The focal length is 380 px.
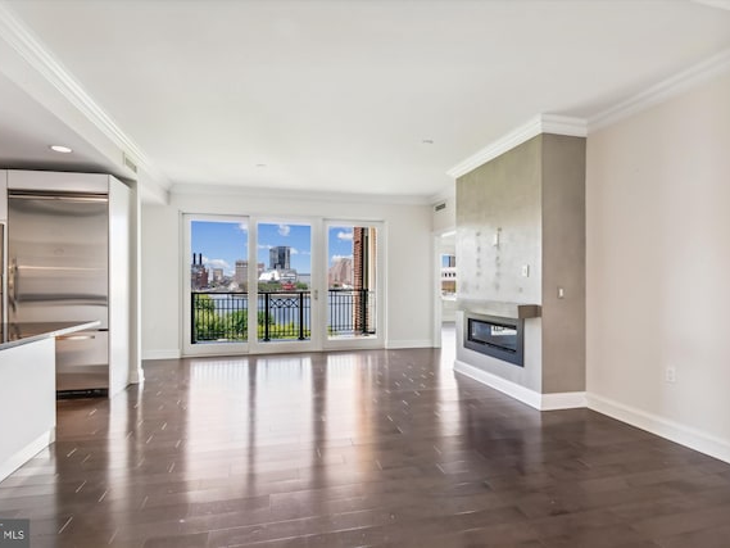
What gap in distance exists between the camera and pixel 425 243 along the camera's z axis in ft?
23.9

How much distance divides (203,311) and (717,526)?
20.6 ft

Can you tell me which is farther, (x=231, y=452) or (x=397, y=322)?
(x=397, y=322)

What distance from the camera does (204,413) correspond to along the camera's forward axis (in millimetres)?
3563

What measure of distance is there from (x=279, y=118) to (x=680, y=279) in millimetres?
3580

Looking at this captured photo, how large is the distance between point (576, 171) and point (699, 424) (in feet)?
7.77

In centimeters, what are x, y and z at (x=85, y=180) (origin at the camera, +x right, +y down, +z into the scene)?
(-291, -97, 389)

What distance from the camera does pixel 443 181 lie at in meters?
6.04

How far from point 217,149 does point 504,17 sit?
3342 millimetres

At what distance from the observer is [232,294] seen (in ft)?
21.0

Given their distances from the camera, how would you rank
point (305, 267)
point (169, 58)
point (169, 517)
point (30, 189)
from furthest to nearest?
point (305, 267) → point (30, 189) → point (169, 58) → point (169, 517)

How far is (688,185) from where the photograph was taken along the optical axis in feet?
9.77

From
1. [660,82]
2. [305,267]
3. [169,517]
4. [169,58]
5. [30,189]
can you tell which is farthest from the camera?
[305,267]

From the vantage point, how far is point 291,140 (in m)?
4.14

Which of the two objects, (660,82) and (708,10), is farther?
(660,82)

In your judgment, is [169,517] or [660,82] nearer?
[169,517]

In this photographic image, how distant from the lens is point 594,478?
2.49m

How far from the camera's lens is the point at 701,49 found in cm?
263

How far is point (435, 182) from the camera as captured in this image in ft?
20.1

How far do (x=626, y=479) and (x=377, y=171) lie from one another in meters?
4.27

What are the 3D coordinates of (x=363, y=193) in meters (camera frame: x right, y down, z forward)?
(-0.03, -1.42, 6.78)

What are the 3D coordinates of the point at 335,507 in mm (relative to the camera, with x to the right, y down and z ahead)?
(-165, 1280, 2107)

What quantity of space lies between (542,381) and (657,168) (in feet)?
6.86
